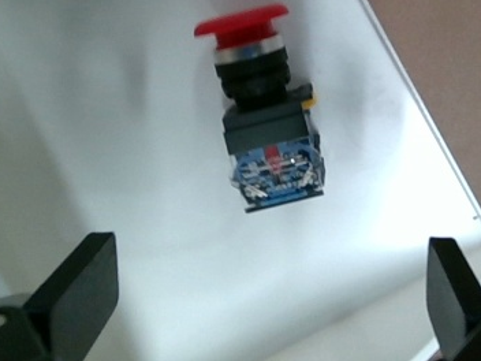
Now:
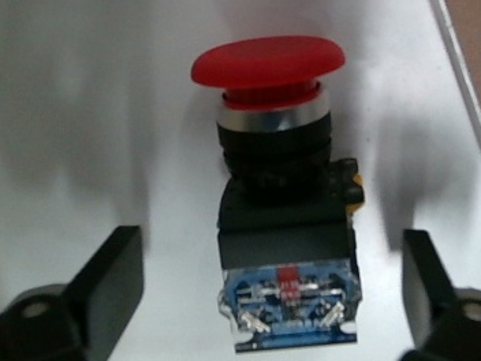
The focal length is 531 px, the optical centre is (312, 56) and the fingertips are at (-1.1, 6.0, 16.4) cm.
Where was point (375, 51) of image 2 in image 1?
[314, 16]
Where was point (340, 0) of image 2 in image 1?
out of view
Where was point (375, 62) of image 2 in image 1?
[315, 22]
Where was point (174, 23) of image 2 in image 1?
[179, 12]
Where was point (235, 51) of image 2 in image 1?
[219, 16]
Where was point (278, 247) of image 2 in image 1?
[262, 135]
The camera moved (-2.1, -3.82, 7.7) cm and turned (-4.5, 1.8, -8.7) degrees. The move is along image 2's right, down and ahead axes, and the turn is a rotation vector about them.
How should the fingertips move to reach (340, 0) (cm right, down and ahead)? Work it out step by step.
Match in image 1: out of view, so can't triangulate
Estimated depth ≈ 15.6 cm
Right of the camera = (x - centre x) × depth / focal length = (340 - 312) × 15.6 / 531 = 0.8 cm
Down from the camera = (y - centre y) × depth / focal length = (0 - 56) × 15.6 / 531 = -1.6 cm
From the fingertips = (right, down, depth) - fingertips = (0.8, -1.6, 15.6) - (-1.1, 6.0, 16.4) = (1.9, -7.6, -0.8) cm
Between the fingers? no
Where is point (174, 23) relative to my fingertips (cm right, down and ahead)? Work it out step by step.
Match in image 1: (179, 12)
Lens distortion: small
Corrected for the turn = (179, 12) rotated by (4.5, -1.8, 8.7) degrees = (171, -52)
Shift in y = -52 - 23 = -75 px
Pixels from centre = -52 - 56 = -108 px
Depth = (focal length × move down - pixels from centre × move ahead) / shift = (531 × (-3.82) - (-108) × 7.7) / (-75) = (-2028.42 - (-831.6)) / (-75) = -1196.82 / (-75) = 16.0 cm
Right of the camera = (x - centre x) × depth / focal length = (174 - 312) × 16.0 / 531 = -4.2 cm
Down from the camera = (y - centre y) × depth / focal length = (23 - 56) × 16.0 / 531 = -1.0 cm
From the fingertips = (right, down, depth) - fingertips = (-4.2, -1.0, 16.0) - (-1.1, 6.0, 16.4) = (-3.1, -7.0, -0.4) cm
Between the fingers? no
